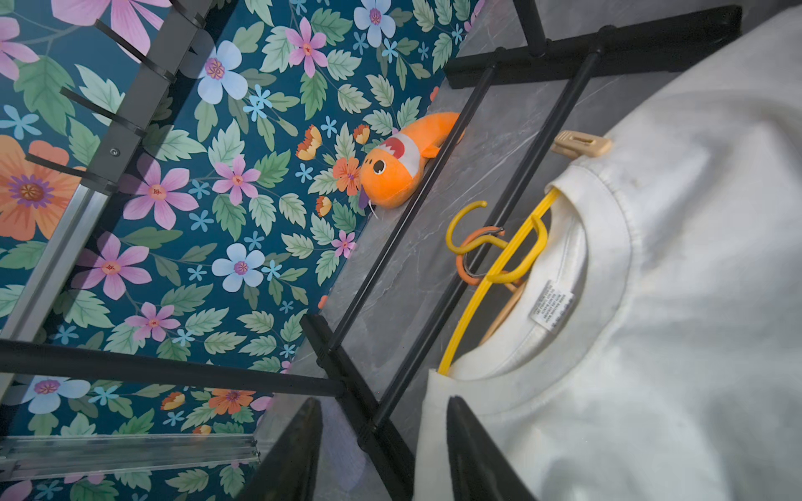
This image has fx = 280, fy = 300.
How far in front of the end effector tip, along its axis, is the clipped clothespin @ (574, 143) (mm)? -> About 187mm.
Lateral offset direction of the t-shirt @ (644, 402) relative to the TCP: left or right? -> Right.
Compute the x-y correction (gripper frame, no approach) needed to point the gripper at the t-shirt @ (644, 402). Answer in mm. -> 126mm right and 35mm down.
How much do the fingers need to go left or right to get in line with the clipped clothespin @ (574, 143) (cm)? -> 15.9cm right.
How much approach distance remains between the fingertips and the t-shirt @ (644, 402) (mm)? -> About 28mm.
